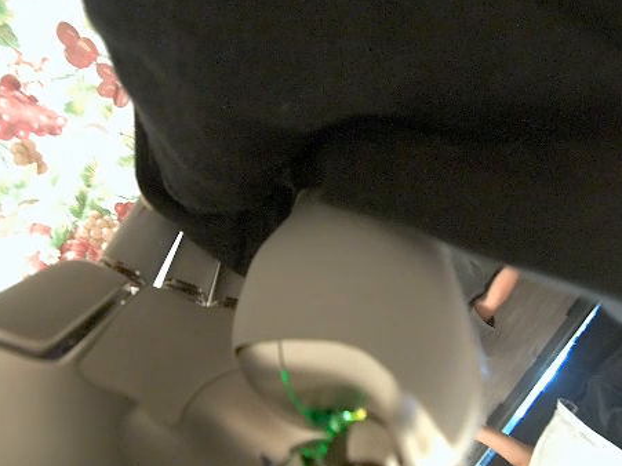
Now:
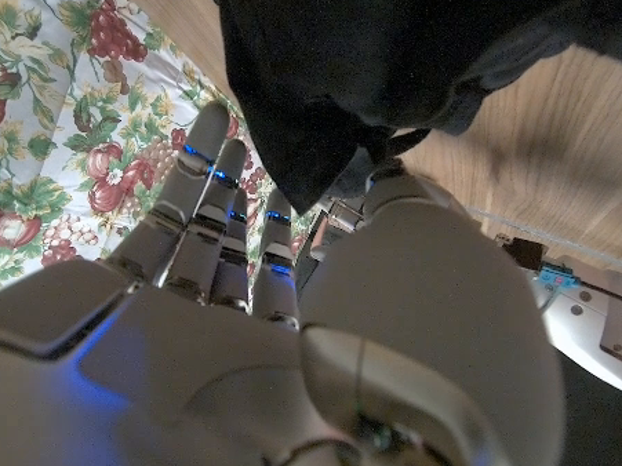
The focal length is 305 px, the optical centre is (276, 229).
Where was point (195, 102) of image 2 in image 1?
hidden
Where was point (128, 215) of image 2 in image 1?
hidden
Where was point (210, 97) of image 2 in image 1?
hidden
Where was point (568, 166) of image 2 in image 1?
out of view
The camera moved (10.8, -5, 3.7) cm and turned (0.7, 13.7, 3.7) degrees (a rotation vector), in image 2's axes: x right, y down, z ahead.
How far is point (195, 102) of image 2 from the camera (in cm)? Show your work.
In image 1: hidden, so can't triangulate
Estimated depth: about 59.9 cm
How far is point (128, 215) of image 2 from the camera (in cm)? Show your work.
In image 1: hidden, so can't triangulate
Estimated depth: about 59.6 cm
